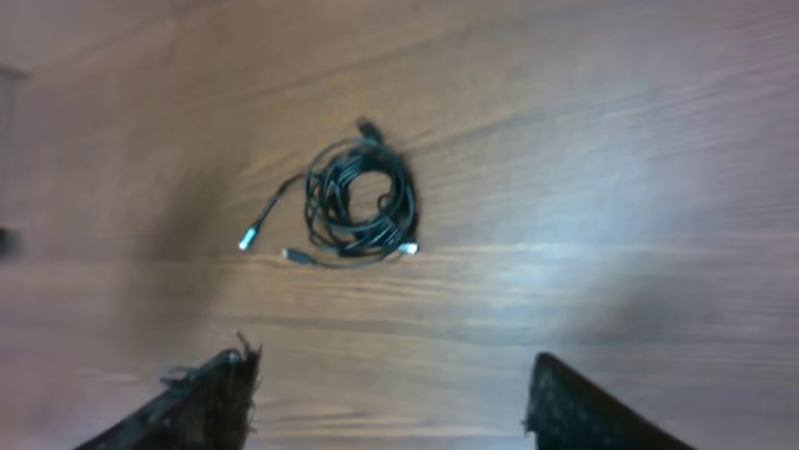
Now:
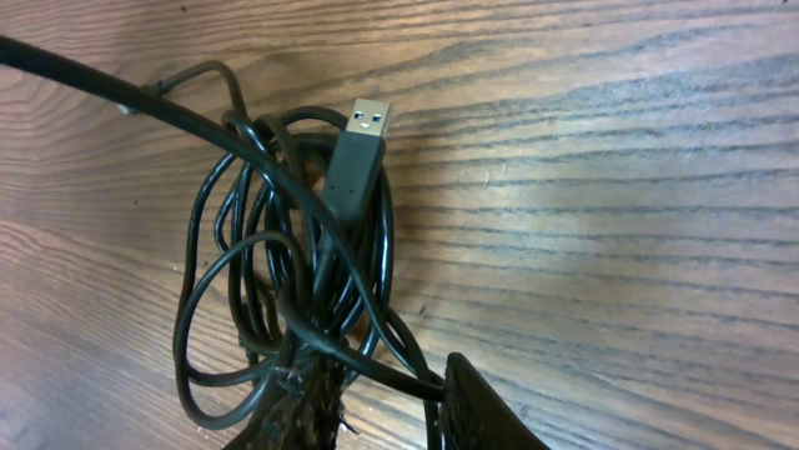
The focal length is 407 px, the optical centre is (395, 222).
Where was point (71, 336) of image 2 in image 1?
[192, 312]
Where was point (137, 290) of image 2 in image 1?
[234, 274]
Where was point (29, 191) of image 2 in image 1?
[162, 240]
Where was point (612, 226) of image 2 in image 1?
[425, 195]
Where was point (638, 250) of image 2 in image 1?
[433, 202]
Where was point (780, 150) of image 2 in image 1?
[464, 162]
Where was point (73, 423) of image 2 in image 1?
[195, 362]
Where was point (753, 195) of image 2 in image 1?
[460, 177]
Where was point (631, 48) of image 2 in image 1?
[421, 136]
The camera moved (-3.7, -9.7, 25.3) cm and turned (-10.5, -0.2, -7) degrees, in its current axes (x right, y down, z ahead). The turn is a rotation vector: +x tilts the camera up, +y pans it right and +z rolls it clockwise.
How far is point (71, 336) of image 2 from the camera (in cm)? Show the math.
Match in image 1: (192, 312)
Lens distortion: small
Corrected for the turn = (192, 312) rotated by (10.5, 0.2, 7) degrees = (193, 211)
Disparity in y = 211 - 336 = -125 px
Pixels from centre = 211 - 222 = -11 px
Depth = (focal length · move down - pixels from centre · move ahead) / disparity = (407 · (-9.7) - (-11) · 25.3) / (-125) = (-3947.9 - (-278.3)) / (-125) = -3669.6 / (-125) = 29.4 cm
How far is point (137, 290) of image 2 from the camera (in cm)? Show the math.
Match in image 1: (234, 274)
Lens distortion: small
Corrected for the turn = (234, 274) rotated by (10.5, 0.2, 7) degrees = (235, 179)
Disparity in y = 179 - 290 = -111 px
Pixels from centre = 179 - 222 = -43 px
Depth = (focal length · move down - pixels from centre · move ahead) / disparity = (407 · (-9.7) - (-43) · 25.3) / (-111) = (-3947.9 - (-1087.9)) / (-111) = -2860 / (-111) = 25.8 cm
